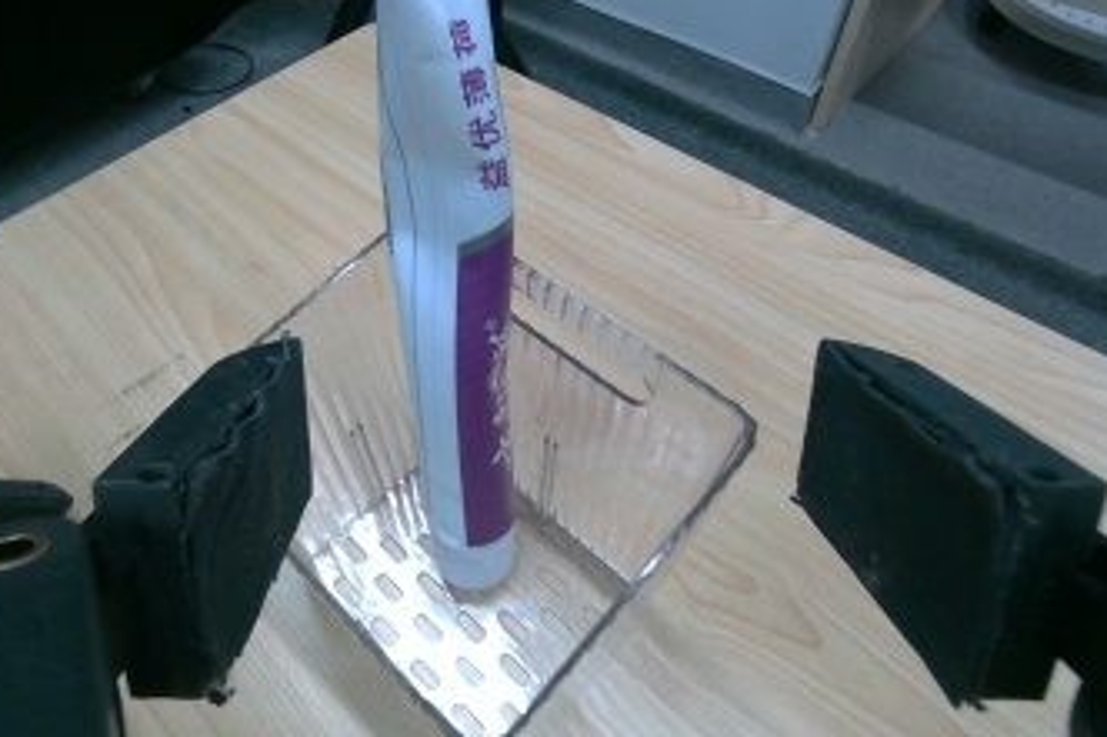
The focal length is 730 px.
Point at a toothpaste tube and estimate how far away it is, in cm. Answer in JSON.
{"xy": [445, 151], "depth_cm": 16.6}
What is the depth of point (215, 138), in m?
0.419
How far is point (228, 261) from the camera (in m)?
0.356
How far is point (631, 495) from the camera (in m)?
0.213
